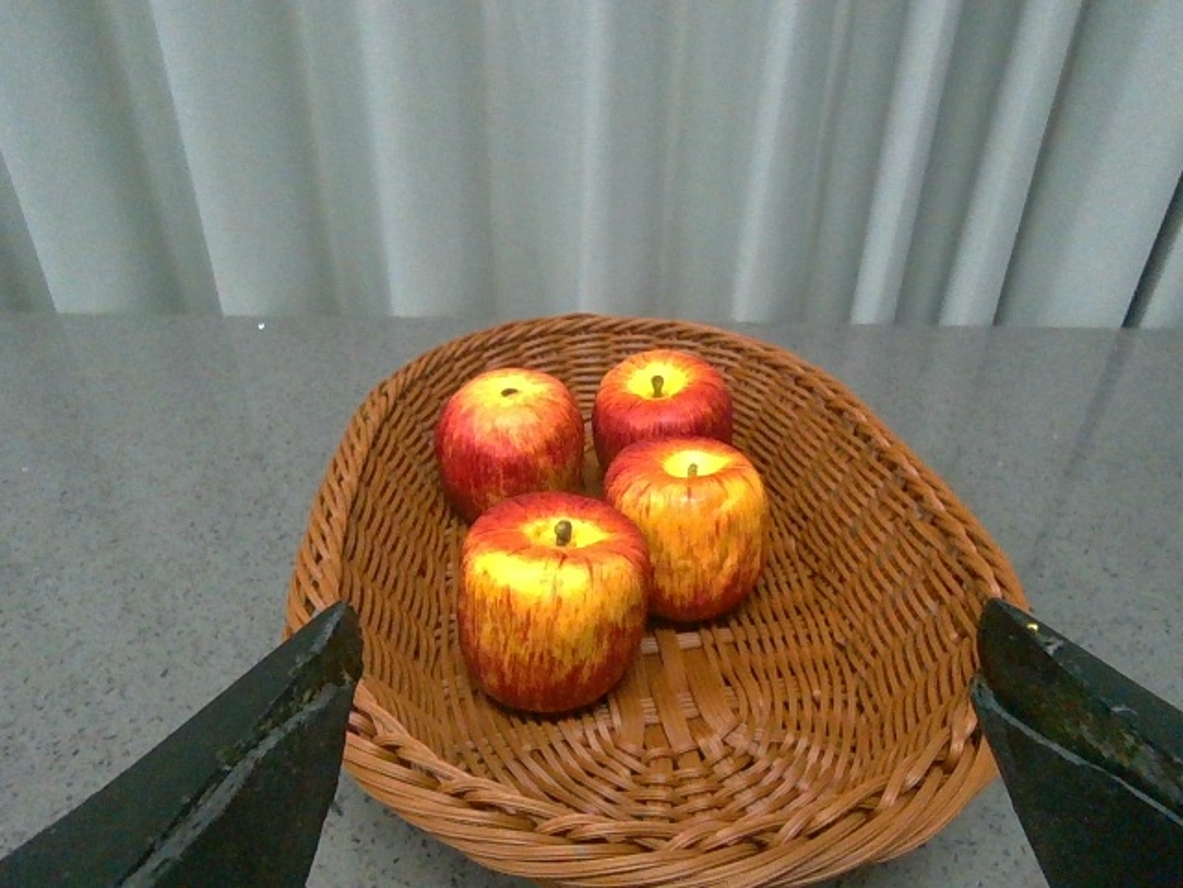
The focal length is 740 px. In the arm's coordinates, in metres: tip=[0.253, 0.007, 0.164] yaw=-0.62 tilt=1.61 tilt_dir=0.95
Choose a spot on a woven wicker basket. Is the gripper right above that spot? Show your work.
Woven wicker basket: at (869, 555)
Going straight down, the gripper lands: below the image
Gap right in the image ≈ 0.107 m
Gap up in the image ≈ 0.165 m
Image right, in the arm's axes = (cos(yaw), sin(yaw)) = (cos(-0.62), sin(-0.62)) = (0.814, -0.581)
Image up, in the arm's axes = (-sin(yaw), cos(yaw)) = (0.581, 0.814)
Move = gap right × image right + gap up × image up = 0.107 × (0.814, -0.581) + 0.165 × (0.581, 0.814) = (0.183, 0.072) m
New position = tip + move = (0.253, 0.007) + (0.183, 0.072) = (0.436, 0.079) m
Distance to move = √(0.183² + 0.072²) = 0.197 m
Lined up (within 0.02 m)? 0.197 ≥ 0.02, so no
